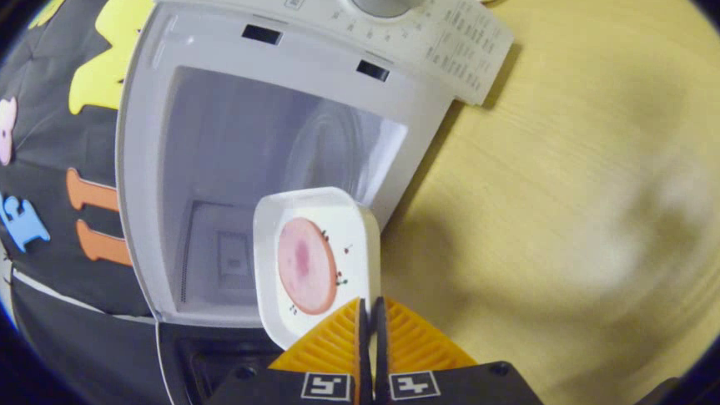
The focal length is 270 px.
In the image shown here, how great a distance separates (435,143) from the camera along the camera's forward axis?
0.239 meters

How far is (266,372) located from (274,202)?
188 millimetres

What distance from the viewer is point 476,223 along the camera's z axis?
0.192 m

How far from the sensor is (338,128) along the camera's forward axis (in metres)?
0.306

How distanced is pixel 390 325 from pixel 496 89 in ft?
0.675

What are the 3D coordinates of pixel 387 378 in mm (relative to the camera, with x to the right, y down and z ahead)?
(9, 66, 70)

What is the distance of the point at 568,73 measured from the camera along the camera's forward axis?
123 mm

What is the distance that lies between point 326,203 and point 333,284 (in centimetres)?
6.7

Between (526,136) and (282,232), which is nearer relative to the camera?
(526,136)

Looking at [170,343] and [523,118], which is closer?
[523,118]

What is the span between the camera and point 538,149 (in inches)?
5.94

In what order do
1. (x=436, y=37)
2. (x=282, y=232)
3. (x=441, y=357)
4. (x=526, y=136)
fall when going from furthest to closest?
(x=282, y=232), (x=526, y=136), (x=436, y=37), (x=441, y=357)

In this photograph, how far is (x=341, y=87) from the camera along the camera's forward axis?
0.518ft

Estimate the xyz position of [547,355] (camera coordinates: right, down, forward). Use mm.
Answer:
(124, 117, 116)

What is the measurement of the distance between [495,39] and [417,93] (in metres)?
0.078

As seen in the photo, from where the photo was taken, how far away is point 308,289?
0.205 metres

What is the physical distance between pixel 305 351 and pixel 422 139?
0.199 meters

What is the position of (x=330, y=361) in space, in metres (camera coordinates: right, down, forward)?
(-0.011, 0.070, 0.086)

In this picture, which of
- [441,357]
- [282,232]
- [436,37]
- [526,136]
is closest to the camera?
[441,357]

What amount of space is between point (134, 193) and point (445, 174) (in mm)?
250

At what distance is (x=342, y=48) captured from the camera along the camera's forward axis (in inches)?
5.30

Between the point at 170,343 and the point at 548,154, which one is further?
the point at 170,343

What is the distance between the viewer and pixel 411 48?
0.408 feet
